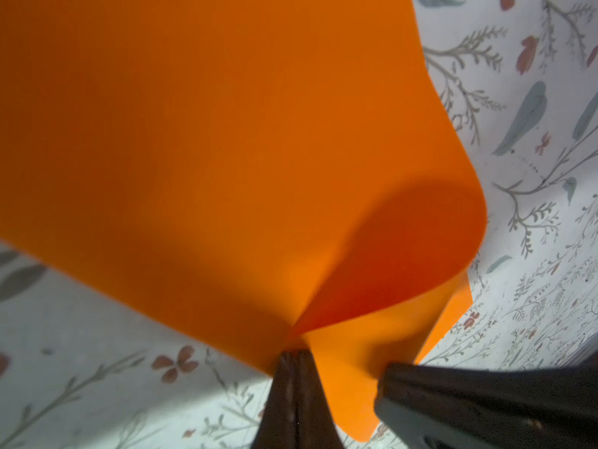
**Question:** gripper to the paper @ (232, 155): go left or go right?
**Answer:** left

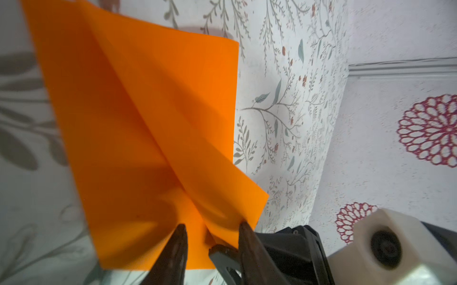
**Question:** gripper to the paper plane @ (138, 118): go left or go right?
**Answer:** left

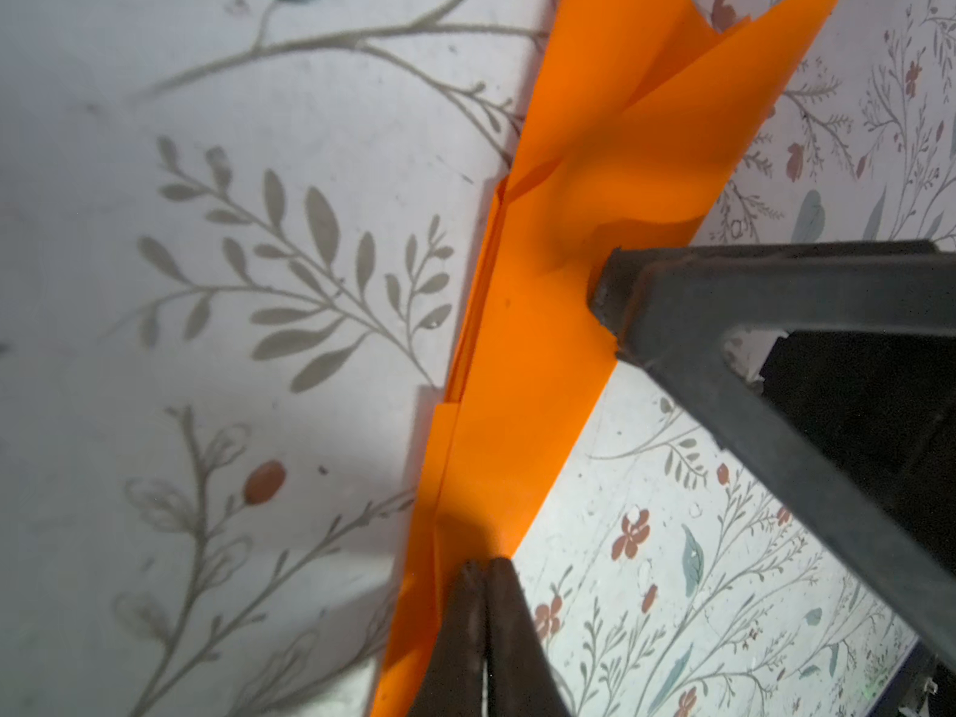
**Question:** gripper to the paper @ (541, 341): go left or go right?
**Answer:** right

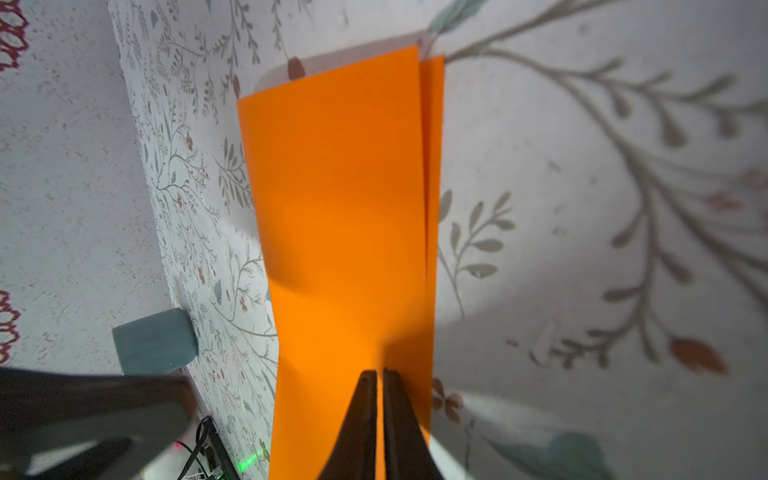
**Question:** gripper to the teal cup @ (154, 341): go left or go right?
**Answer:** left

